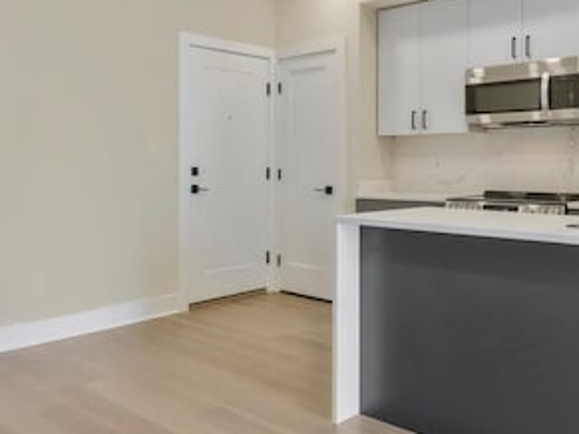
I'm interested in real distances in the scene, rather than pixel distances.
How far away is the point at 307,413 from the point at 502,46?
2994mm

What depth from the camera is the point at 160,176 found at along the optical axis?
4.61 m

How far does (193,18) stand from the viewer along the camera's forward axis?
15.6ft

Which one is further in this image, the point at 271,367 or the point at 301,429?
the point at 271,367

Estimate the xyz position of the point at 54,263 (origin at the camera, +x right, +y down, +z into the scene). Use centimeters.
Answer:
(-158, 31, 397)

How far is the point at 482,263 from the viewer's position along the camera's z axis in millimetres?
2569

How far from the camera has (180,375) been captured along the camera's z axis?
3428 mm

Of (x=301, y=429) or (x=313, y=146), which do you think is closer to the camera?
(x=301, y=429)

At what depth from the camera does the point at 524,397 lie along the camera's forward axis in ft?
8.17

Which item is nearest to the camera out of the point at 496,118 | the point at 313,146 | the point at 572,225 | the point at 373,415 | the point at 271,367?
the point at 572,225

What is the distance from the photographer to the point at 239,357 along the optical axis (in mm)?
3764

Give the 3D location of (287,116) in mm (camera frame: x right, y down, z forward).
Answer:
(-30, -916, 5416)

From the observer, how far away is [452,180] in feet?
16.6

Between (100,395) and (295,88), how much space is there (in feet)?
10.6

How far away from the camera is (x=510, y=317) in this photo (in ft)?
8.21

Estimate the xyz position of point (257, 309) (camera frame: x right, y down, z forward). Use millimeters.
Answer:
(-272, 731, 4941)

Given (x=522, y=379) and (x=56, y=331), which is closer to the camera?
(x=522, y=379)

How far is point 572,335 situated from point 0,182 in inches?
125

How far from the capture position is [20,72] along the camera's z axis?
3688mm

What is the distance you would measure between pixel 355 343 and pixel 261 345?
3.95 feet

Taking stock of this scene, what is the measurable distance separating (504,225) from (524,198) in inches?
81.8

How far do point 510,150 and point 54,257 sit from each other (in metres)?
3.44

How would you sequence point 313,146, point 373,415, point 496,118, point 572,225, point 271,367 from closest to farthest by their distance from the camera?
point 572,225, point 373,415, point 271,367, point 496,118, point 313,146
